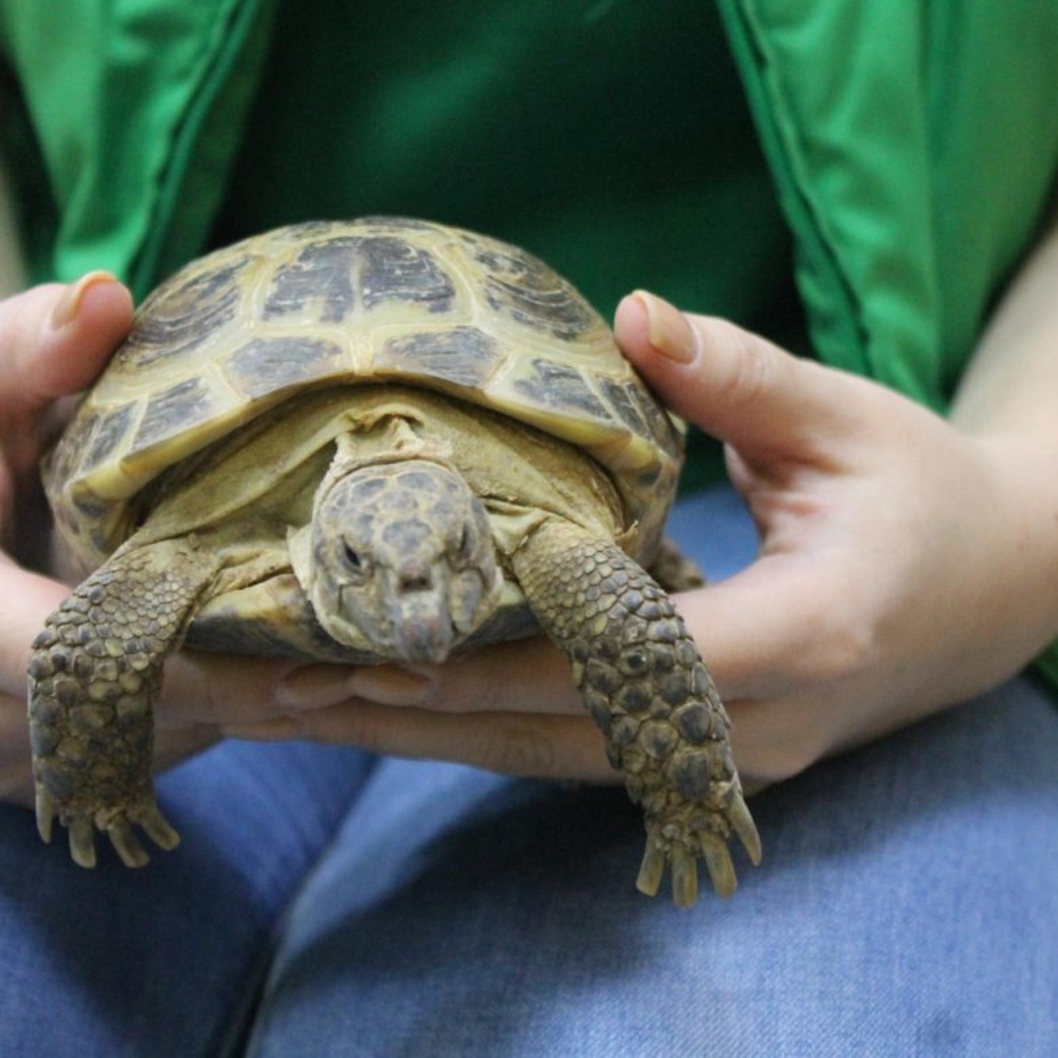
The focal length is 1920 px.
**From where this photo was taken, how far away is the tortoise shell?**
The camera is 407mm from the tortoise shell.

